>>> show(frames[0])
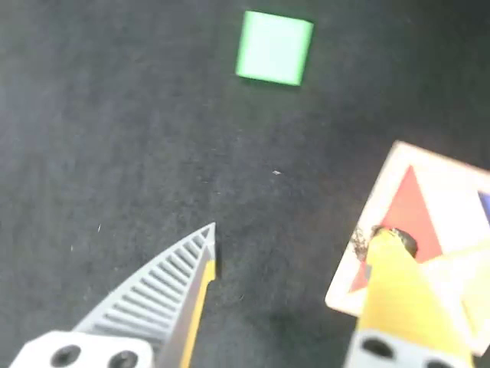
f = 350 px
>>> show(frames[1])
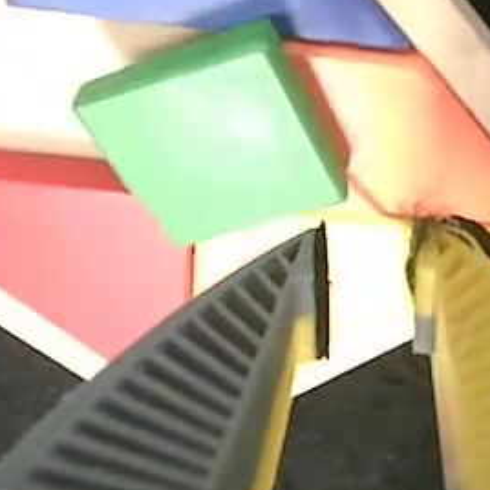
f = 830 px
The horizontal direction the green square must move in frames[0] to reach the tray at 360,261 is right.
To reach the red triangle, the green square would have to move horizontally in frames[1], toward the left.
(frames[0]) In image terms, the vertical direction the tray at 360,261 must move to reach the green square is up.
